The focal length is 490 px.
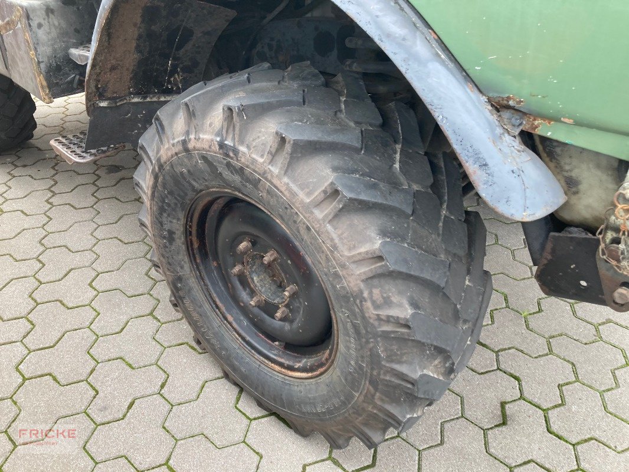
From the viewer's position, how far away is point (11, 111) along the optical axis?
3602mm

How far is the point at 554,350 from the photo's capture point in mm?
2340

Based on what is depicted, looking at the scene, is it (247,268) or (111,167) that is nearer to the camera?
(247,268)

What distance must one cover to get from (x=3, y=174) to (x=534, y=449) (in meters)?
3.89

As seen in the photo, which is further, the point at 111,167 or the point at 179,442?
the point at 111,167

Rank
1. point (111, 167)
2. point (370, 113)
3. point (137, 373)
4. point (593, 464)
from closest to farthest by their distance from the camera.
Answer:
point (370, 113)
point (593, 464)
point (137, 373)
point (111, 167)

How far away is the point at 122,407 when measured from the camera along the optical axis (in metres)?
2.07

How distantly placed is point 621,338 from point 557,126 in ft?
5.71

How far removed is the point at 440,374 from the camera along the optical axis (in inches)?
54.9

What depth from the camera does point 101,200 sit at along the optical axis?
338 centimetres

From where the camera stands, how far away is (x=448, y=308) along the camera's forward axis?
1.35m

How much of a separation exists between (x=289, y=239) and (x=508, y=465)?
3.94ft

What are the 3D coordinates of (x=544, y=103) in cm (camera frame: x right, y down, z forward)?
(51, -29, 109)

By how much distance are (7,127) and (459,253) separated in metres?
3.66

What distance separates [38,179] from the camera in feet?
11.9

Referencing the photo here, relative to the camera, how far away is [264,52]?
2.24 m

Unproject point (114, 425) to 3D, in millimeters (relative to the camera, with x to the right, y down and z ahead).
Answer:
(-809, 766, 1997)

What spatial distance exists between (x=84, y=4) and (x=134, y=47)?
24.0 inches

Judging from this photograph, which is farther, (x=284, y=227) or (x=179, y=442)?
(x=179, y=442)

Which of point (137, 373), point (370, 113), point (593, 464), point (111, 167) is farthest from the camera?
point (111, 167)

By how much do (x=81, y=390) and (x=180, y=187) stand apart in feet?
3.57

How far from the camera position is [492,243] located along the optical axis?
2992mm

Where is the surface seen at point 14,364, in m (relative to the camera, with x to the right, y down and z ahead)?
(-1.36, 0.58, 2.24)
